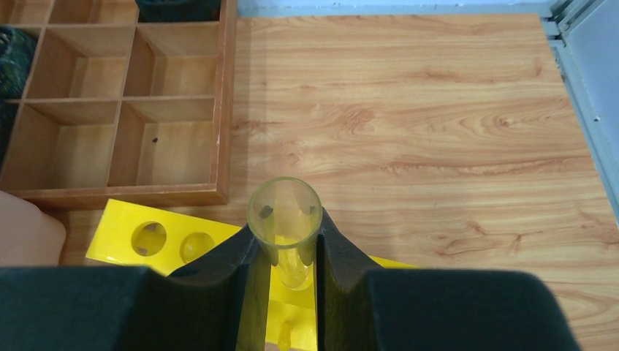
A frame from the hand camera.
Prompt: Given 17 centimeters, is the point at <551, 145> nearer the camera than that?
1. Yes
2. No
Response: 2

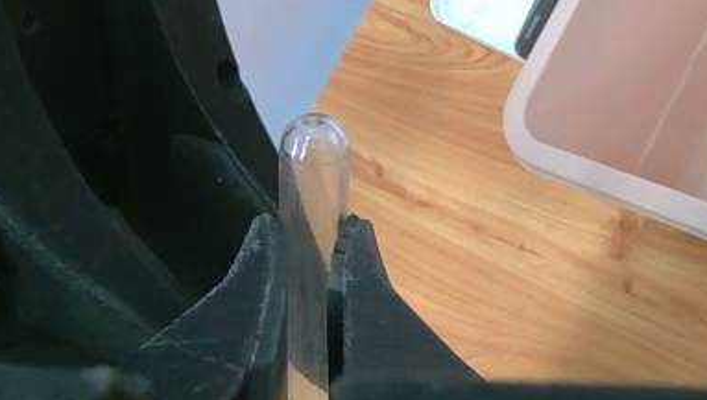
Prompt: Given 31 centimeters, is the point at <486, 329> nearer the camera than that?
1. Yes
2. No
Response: 2

